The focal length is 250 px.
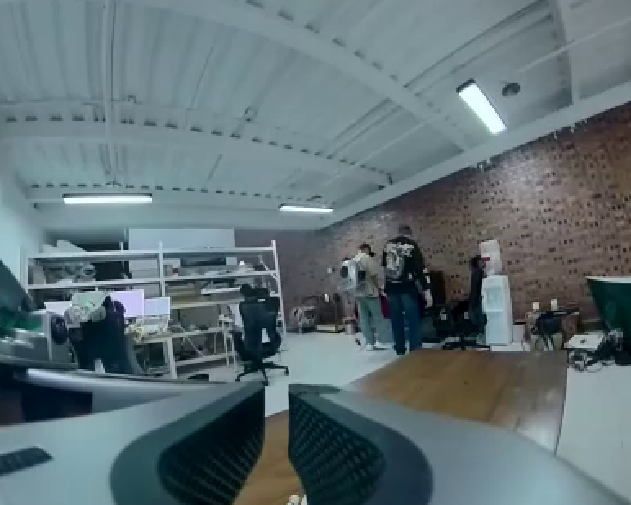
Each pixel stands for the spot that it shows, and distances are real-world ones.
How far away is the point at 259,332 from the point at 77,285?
261.4 cm

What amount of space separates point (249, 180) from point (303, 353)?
2976 millimetres

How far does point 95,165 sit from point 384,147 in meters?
3.82

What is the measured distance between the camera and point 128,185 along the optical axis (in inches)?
119.85

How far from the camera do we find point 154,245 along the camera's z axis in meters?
4.77

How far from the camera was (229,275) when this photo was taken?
3.83m

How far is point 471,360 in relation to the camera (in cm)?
78.4

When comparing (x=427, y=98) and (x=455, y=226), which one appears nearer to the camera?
(x=427, y=98)

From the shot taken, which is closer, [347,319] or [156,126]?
[156,126]

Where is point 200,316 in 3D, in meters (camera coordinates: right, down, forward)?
(-1.886, 1.059, 3.690)

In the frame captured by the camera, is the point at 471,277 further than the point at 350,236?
No

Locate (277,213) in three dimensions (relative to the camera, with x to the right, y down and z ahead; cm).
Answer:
(-79.9, -83.5, 511.6)

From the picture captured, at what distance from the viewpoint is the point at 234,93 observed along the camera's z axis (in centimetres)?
200.1

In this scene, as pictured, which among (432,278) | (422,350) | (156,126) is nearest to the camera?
(422,350)

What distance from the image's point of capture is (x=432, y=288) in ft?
11.66

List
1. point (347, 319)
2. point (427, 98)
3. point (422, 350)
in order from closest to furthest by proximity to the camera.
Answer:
1. point (422, 350)
2. point (427, 98)
3. point (347, 319)

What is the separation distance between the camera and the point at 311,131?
285.1 centimetres

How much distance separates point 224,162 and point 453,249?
360.4 centimetres

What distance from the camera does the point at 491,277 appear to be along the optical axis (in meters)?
2.81

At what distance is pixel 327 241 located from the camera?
19.250 ft

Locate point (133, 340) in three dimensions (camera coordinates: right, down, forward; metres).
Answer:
(-1.534, 0.757, 1.672)

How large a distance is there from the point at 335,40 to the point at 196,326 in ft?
13.32

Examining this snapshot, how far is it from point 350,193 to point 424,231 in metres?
1.75
